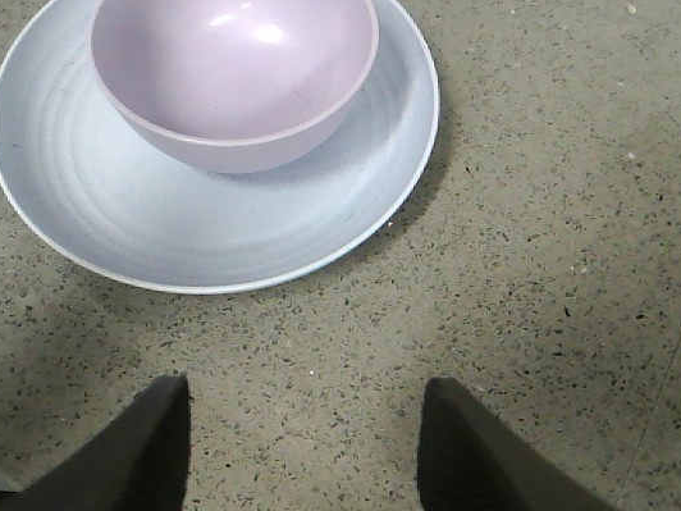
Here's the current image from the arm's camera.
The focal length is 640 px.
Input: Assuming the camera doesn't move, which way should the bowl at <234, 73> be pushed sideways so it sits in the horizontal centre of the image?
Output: Right.
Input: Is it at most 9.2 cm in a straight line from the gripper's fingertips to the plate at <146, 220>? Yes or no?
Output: No.
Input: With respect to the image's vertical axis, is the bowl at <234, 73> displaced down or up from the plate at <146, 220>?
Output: Up.
